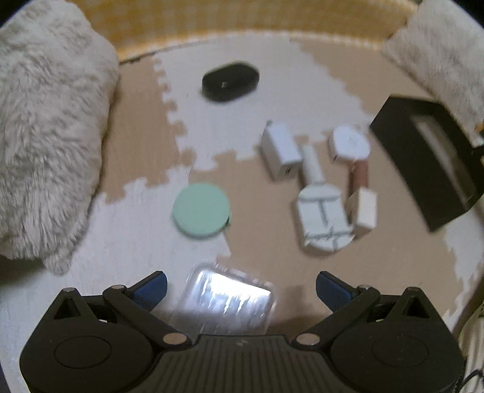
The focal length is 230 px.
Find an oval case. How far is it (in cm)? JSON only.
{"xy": [230, 80], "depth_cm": 24.2}
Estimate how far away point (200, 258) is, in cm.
19.0
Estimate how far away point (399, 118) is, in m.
0.22
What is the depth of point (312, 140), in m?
0.25
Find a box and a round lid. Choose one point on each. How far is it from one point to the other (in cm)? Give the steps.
Box: pixel (423, 157), depth ≈ 20.0 cm
Round lid: pixel (201, 210), depth ≈ 19.3 cm
Difference in the image plane ≈ 26.6 cm
Depth difference = 20.0 − 19.3 = 0.7 cm
Distance = √(difference in the image plane² + depth difference²) = √(26.6² + 0.7²) = 26.6 cm
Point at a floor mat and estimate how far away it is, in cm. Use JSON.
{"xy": [302, 90], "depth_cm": 28.9}
